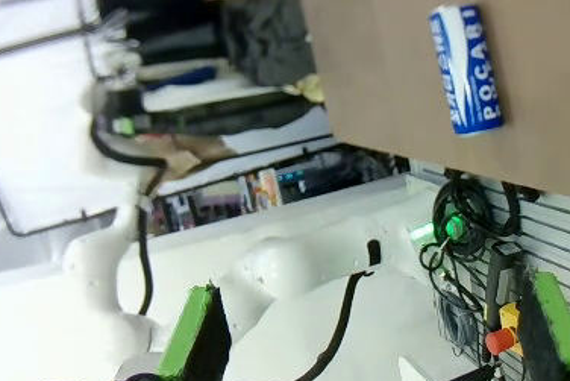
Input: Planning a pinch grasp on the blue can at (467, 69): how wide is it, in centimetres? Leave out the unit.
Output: 5.3
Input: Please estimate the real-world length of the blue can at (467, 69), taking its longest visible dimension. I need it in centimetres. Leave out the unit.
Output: 12.8
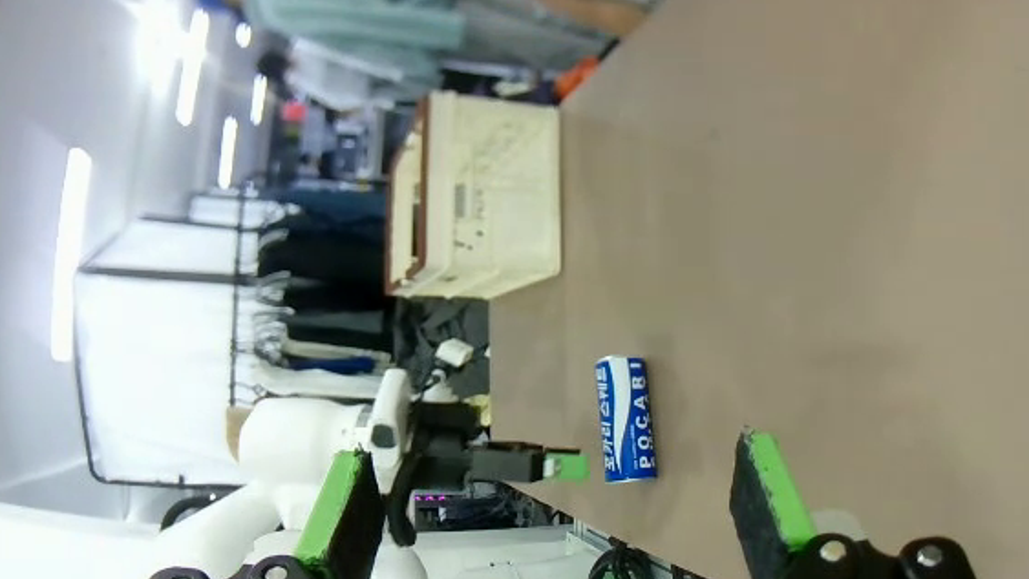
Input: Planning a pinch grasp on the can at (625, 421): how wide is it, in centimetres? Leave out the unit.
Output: 5.5
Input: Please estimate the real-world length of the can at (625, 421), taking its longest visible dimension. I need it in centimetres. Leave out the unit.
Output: 13.0
